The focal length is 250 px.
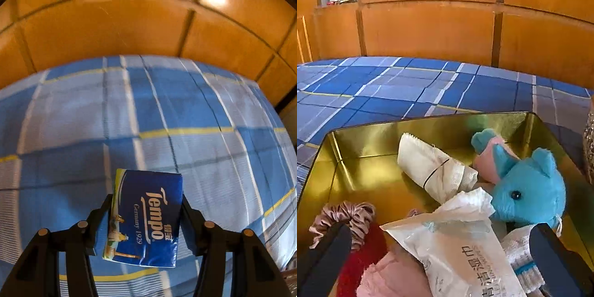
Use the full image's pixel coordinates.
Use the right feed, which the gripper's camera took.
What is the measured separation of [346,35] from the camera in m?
0.666

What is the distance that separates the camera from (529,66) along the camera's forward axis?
57.1 cm

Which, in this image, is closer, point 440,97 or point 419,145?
point 419,145

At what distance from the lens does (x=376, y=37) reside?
2.107 feet

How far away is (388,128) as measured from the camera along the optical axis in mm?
307

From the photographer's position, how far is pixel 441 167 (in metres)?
0.248

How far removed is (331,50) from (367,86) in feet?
1.160

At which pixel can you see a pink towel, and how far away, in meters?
(394, 296), 0.140 meters

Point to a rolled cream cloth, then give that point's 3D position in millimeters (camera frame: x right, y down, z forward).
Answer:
(438, 166), at (-7, 19, 251)

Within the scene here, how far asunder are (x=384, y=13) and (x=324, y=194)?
0.541m

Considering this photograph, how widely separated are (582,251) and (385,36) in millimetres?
675

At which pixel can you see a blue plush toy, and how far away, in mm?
[530, 188], 196 mm

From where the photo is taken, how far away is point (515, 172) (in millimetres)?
212

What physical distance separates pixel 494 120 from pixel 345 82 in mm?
391

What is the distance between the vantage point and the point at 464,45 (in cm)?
59.1

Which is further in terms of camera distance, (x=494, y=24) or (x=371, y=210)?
(x=494, y=24)

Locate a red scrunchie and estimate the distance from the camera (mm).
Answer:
(358, 280), 158 mm

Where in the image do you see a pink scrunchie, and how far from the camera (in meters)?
(350,216), 0.186 meters

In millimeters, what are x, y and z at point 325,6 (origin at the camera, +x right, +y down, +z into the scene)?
(-402, -484, 658)

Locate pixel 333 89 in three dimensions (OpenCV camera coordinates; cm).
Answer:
(-25.8, -13.9, 51.4)

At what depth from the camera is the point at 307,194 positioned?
0.721ft

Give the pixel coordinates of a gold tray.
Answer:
[346, 156]

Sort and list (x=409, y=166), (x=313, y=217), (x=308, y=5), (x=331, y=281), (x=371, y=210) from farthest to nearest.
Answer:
(x=308, y=5) > (x=409, y=166) > (x=313, y=217) > (x=371, y=210) > (x=331, y=281)
